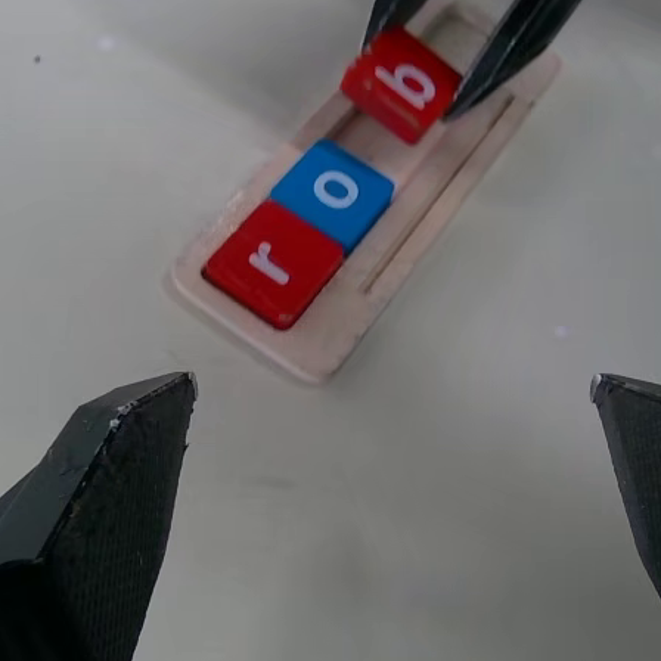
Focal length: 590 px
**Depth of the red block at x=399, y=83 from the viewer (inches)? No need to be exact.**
7 inches

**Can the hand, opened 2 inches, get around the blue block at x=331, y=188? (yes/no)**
yes

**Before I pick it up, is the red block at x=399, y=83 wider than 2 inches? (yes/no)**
no

